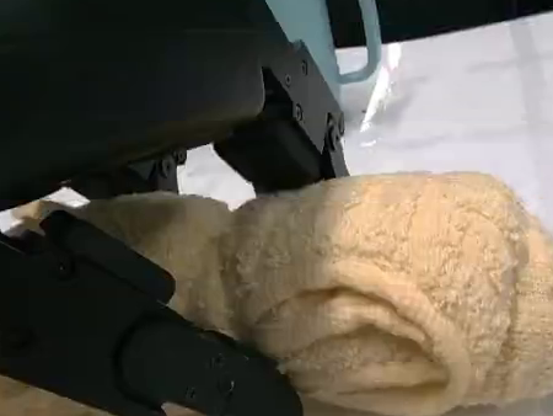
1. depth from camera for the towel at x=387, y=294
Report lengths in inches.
3.8
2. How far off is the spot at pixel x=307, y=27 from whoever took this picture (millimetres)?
260
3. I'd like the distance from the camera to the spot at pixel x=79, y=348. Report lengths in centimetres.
7.8
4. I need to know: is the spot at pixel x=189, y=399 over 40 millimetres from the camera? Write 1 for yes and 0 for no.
1
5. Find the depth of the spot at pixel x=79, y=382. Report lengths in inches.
3.1
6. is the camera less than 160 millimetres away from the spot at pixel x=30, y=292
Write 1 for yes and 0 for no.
1
